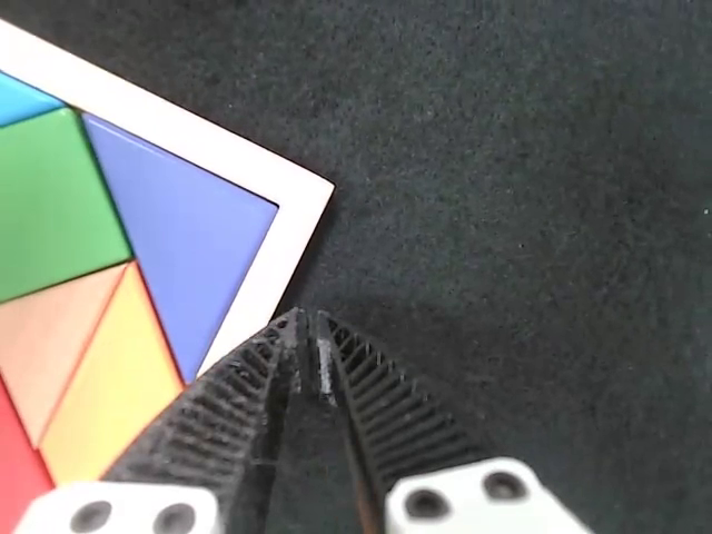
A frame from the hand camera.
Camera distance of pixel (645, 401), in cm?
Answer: Relative to the camera, pixel (645, 401) sits at a depth of 15.1 centimeters.
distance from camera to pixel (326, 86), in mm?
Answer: From the viewpoint of this photo, pixel (326, 86) is 128 millimeters away.
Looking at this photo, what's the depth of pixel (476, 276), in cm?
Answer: From the viewpoint of this photo, pixel (476, 276) is 13.9 centimeters away.
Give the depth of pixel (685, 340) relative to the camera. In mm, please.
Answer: Seen from the camera, pixel (685, 340) lies at a depth of 151 millimeters.
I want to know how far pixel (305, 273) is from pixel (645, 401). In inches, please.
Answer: The Euclidean distance from pixel (305, 273) to pixel (645, 401) measures 4.3 inches.
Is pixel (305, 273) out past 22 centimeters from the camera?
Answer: no
